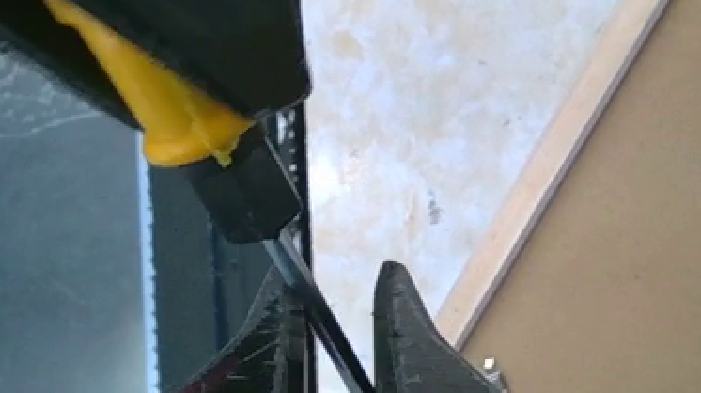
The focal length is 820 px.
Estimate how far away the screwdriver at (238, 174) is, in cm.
11.1
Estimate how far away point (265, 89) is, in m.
0.104
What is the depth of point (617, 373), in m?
0.336
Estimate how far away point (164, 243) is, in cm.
49.8
